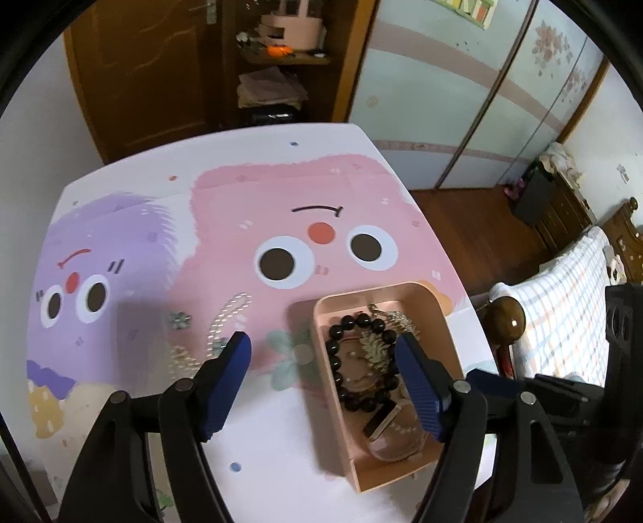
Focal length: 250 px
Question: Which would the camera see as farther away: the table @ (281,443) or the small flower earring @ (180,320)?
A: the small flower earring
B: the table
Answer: A: the small flower earring

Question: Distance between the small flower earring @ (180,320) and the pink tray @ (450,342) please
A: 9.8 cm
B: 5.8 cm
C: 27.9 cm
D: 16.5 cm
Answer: C: 27.9 cm

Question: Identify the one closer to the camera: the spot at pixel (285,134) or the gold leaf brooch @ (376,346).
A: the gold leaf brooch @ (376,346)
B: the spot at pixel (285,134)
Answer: A: the gold leaf brooch @ (376,346)

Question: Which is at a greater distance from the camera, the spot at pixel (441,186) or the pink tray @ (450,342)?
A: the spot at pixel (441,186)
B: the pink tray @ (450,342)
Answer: A: the spot at pixel (441,186)

